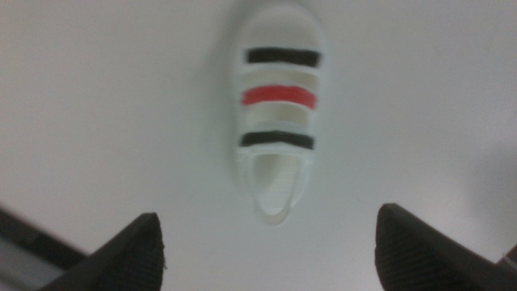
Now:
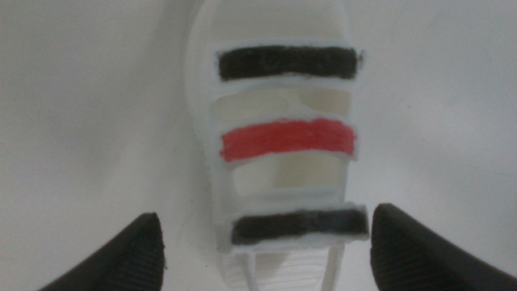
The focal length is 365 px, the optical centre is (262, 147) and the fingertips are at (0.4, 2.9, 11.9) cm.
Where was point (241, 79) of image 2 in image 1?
[257, 63]
